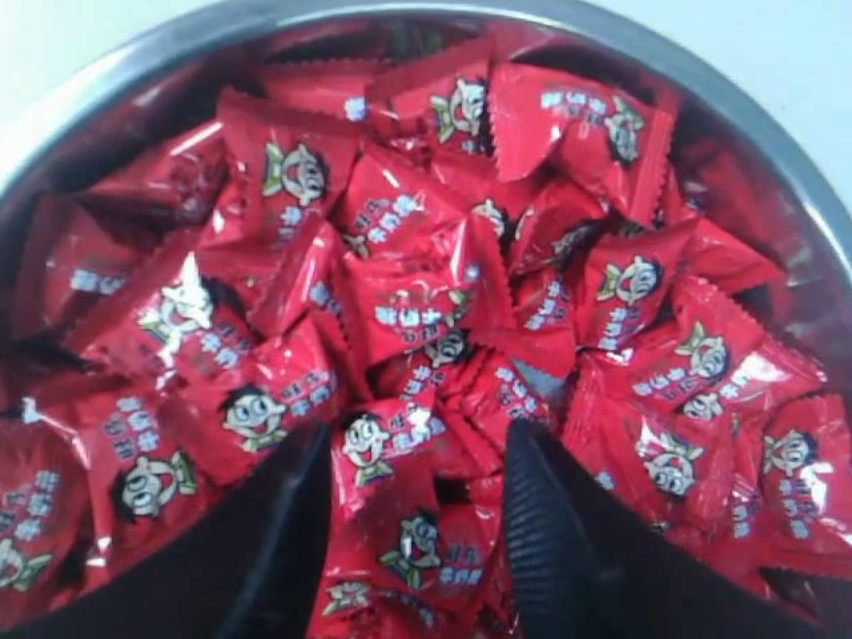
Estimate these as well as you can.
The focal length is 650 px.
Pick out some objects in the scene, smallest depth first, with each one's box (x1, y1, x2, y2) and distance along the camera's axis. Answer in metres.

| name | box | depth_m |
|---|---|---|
| round metal bowl | [0, 0, 852, 389] | 0.130 |
| red wrapped candy | [0, 422, 91, 628] | 0.131 |
| red wrapped candy | [12, 196, 157, 338] | 0.135 |
| red wrapped candy | [33, 377, 218, 588] | 0.136 |
| red wrapped candy | [177, 317, 351, 486] | 0.138 |
| red wrapped candy | [81, 120, 228, 228] | 0.138 |
| red wrapped candy | [218, 91, 359, 241] | 0.138 |
| red wrapped candy | [489, 63, 674, 226] | 0.140 |
| red wrapped candy | [257, 60, 385, 121] | 0.143 |
| red wrapped candy | [331, 217, 513, 366] | 0.143 |
| red wrapped candy | [65, 229, 254, 387] | 0.144 |
| red wrapped candy | [507, 180, 607, 276] | 0.145 |
| red wrapped candy | [366, 39, 493, 154] | 0.147 |
| red wrapped candy | [334, 144, 469, 258] | 0.150 |
| red wrapped candy | [430, 153, 543, 240] | 0.155 |
| red wrapped candy | [576, 224, 695, 350] | 0.158 |
| red wrapped candy | [473, 268, 576, 378] | 0.167 |
| red wrapped candy | [761, 394, 852, 578] | 0.167 |
| red wrapped candy | [686, 218, 784, 294] | 0.169 |
| red wrapped candy | [595, 276, 764, 411] | 0.170 |

